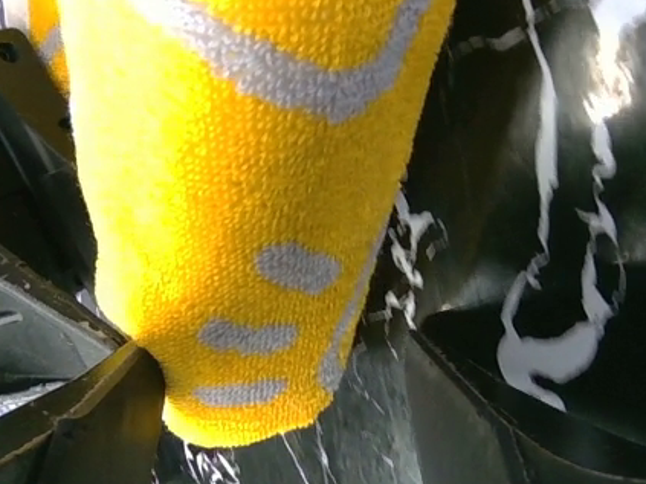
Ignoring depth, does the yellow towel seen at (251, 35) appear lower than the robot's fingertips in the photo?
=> No.
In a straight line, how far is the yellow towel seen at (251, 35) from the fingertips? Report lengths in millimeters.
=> The yellow towel is located 83 millimeters from the end effector's fingertips.
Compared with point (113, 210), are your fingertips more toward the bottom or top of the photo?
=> The fingertips are closer to the bottom edge than point (113, 210).
